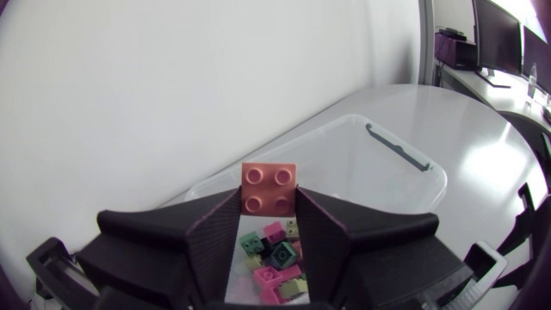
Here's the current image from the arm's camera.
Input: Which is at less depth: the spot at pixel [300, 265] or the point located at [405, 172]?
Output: the point located at [405, 172]
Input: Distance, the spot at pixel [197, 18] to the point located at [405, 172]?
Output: 47.7 centimeters
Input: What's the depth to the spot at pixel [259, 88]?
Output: 50.4 centimeters
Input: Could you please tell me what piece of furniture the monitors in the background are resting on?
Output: A white desk
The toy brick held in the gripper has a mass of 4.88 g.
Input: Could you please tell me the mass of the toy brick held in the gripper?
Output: The toy brick held in the gripper has a mass of 4.88 g.
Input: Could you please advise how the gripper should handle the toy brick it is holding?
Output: Please keep a gentle but firm grip on its opposite sides so that it doesn't slip or twist.
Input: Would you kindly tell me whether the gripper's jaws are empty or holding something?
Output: Holding something
